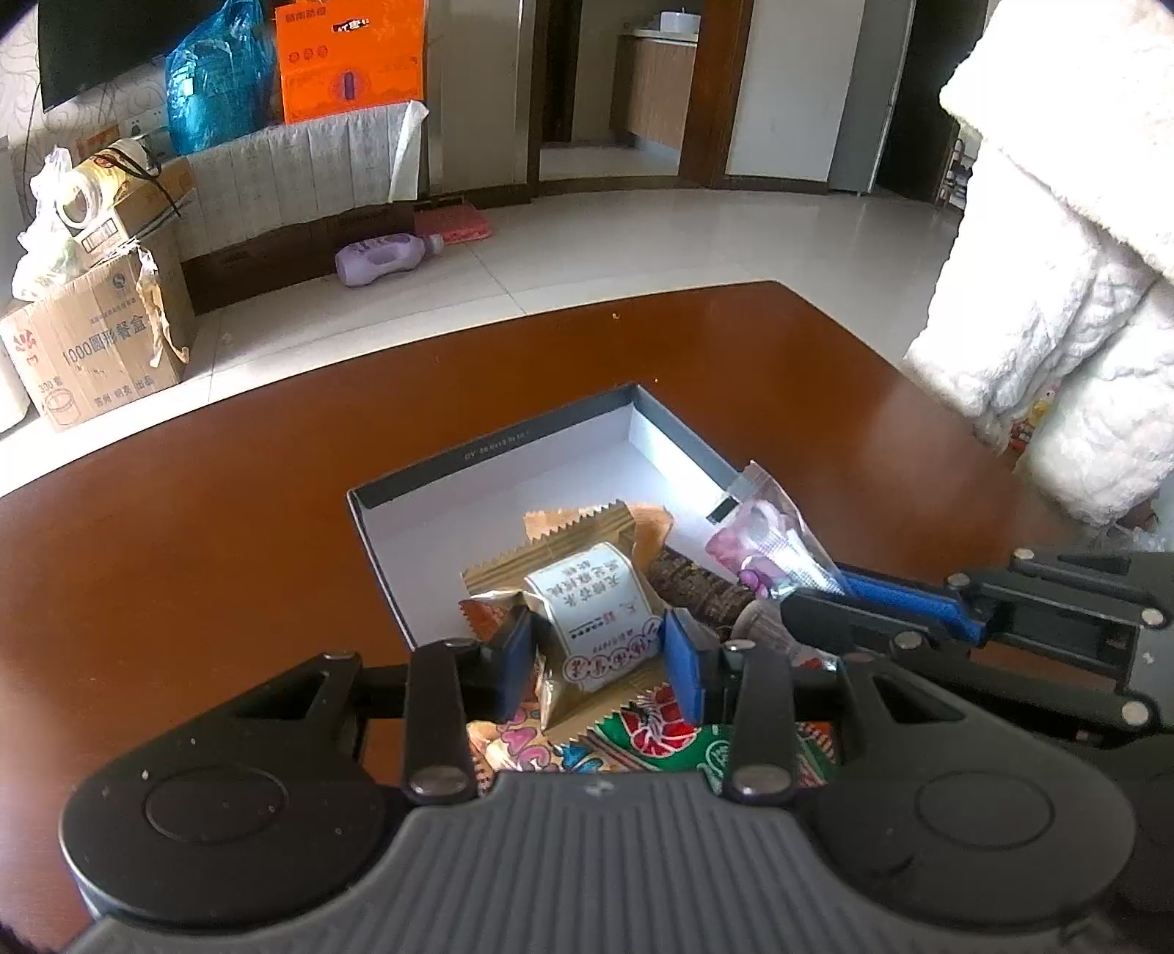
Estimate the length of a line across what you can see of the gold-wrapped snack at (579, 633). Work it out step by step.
Actual size ≈ 5.2 cm
Edge pixels: (537, 539), (614, 708)
Apparent size = √((614 − 537)² + (708 − 539)²) = 186 px
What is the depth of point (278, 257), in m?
1.324
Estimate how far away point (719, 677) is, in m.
0.099
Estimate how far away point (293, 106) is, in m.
1.051
